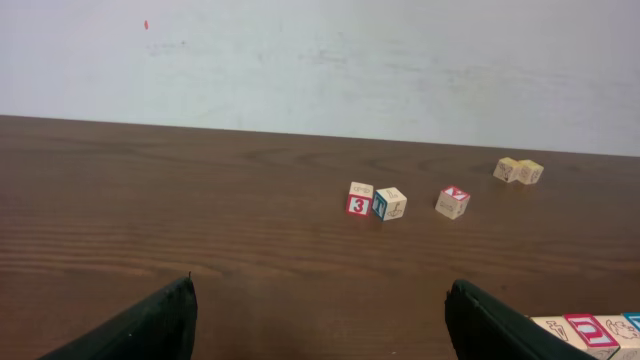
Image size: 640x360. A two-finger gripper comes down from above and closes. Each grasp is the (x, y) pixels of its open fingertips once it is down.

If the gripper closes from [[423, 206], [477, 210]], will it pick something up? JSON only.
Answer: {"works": true}

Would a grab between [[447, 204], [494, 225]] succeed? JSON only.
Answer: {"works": false, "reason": "finger_hits_object"}

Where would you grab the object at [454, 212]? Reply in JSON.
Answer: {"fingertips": [[423, 209], [476, 207]]}

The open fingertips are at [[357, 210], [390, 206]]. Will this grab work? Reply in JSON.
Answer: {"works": false, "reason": "too_narrow"}

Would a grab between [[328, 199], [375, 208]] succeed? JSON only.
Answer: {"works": false, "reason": "finger_hits_object"}

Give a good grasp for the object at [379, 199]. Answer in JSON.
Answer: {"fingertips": [[343, 199], [407, 213]]}

